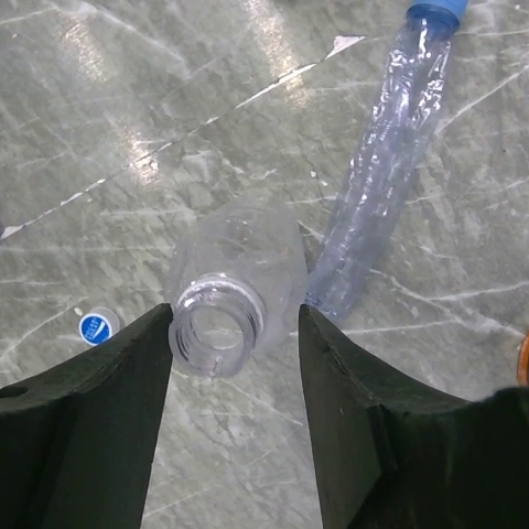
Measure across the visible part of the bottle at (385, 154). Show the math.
Real span ≈ 4.3 cm
Edges: (359, 145), (416, 166)
Span in pixels = sqrt((416 - 359)^2 + (166 - 145)^2) = 61 px
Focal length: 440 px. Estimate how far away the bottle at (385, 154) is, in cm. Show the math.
Distance from the camera = focal length * real span / span in pixels = 440 * 4.3 / 61 = 31.0 cm
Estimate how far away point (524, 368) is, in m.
0.32
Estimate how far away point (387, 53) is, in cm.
29.6
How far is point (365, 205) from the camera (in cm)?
32.1
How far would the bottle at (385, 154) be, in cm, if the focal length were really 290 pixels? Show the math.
Distance from the camera = focal length * real span / span in pixels = 290 * 4.3 / 61 = 20.4 cm
